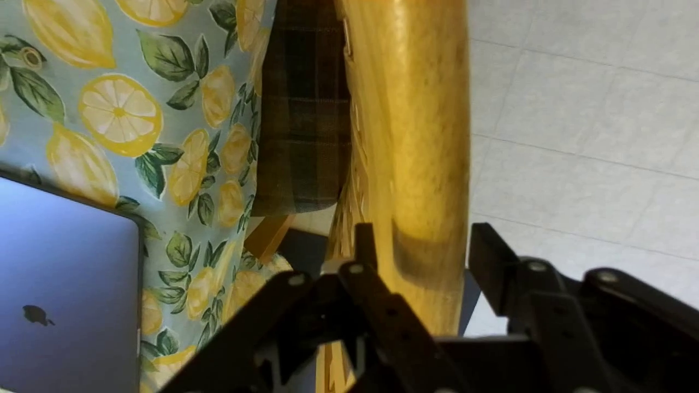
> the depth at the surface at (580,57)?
approximately 102.2 cm
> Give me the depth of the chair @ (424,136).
approximately 13.9 cm
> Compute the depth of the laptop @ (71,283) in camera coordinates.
approximately 45.4 cm
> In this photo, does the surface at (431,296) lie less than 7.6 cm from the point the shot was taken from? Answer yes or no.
no
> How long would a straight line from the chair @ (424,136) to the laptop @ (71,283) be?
approximately 47.9 cm
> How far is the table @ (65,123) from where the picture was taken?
approximately 38.1 cm
